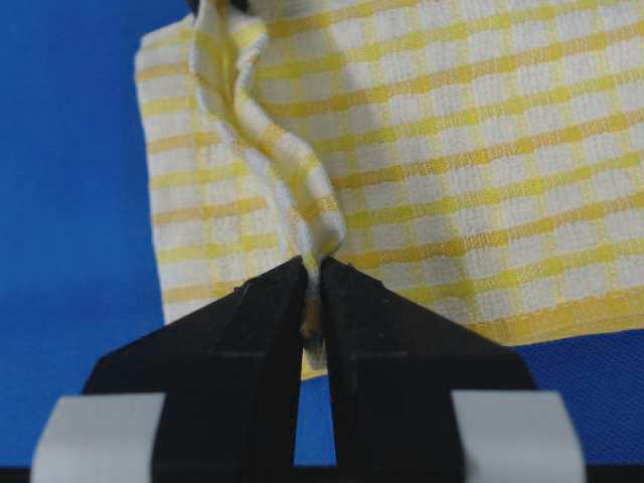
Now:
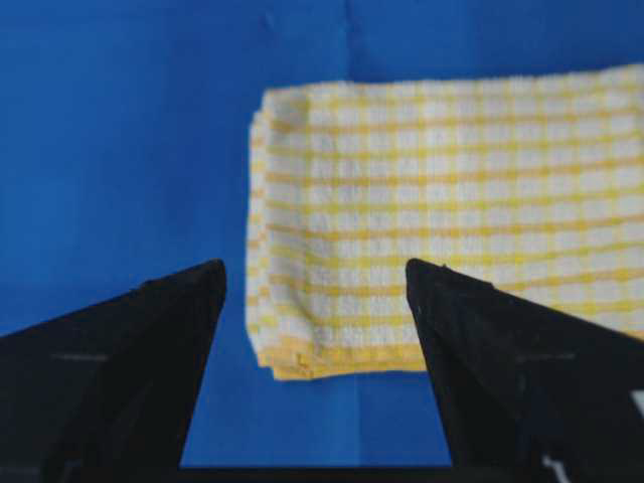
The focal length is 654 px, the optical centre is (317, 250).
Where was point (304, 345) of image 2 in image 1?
hidden
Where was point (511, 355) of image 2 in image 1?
on the gripper
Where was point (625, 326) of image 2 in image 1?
out of view
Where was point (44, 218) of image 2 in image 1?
out of view
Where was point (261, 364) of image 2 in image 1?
hidden
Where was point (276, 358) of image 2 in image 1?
hidden
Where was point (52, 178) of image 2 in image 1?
out of view
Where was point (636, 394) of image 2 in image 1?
on the gripper
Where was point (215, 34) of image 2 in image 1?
out of view
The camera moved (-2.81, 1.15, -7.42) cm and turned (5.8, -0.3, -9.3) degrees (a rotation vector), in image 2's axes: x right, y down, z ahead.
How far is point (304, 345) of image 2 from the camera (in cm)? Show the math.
Same point in image 1: hidden, so can't triangulate
Depth ≈ 26.7 cm
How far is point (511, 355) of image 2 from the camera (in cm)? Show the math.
Same point in image 1: it moves with the camera, so can't triangulate
Depth ≈ 9.2 cm
